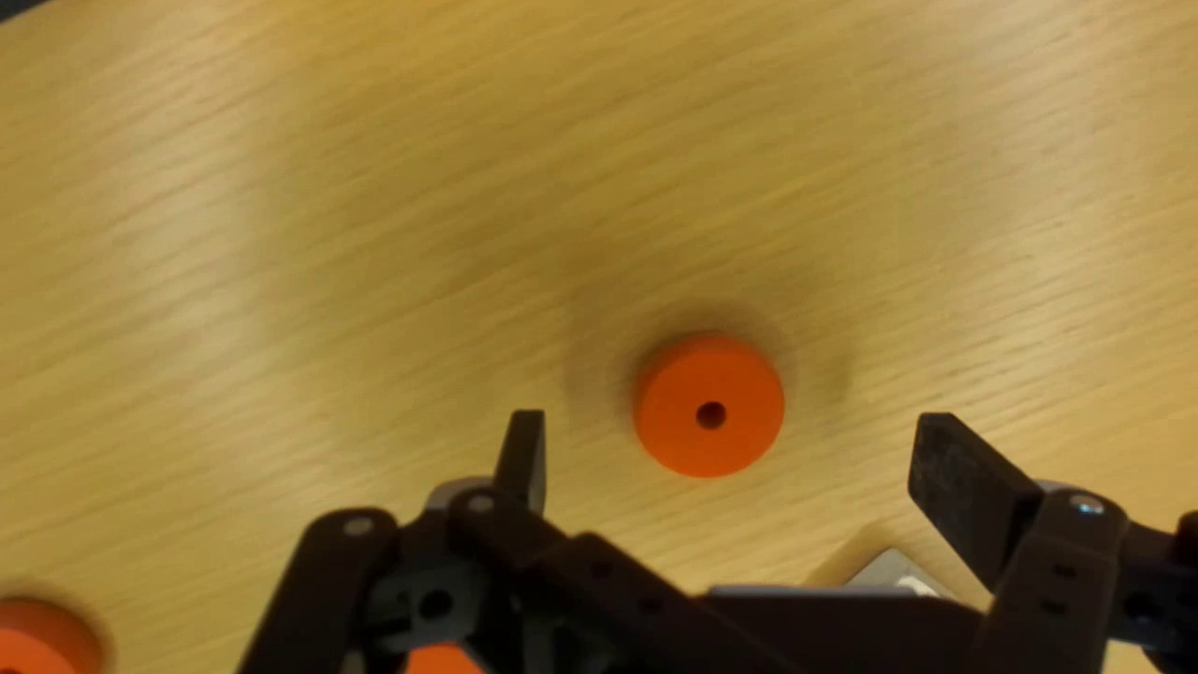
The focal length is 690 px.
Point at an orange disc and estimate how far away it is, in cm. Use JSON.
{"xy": [710, 440], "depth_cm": 16.8}
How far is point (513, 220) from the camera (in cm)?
15.6
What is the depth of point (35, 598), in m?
0.191
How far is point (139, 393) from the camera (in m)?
0.169
